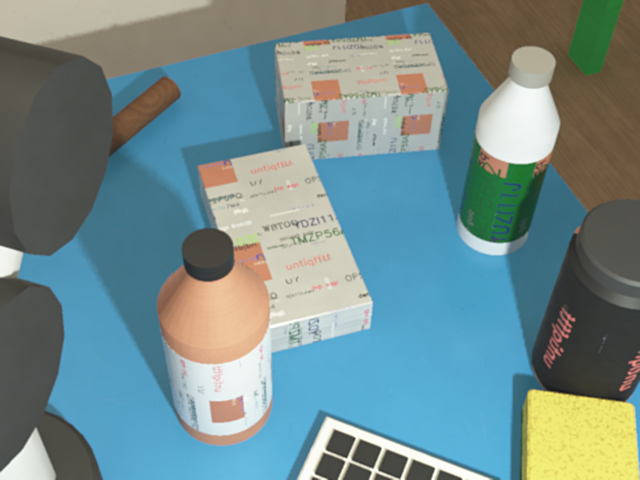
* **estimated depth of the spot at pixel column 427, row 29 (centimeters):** 96.7
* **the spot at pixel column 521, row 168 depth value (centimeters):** 70.5
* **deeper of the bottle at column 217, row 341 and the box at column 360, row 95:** box
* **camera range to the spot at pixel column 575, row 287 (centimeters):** 61.1
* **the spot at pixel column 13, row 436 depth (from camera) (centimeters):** 48.6
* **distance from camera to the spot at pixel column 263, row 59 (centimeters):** 93.1
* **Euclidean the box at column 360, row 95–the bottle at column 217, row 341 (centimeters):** 30.3
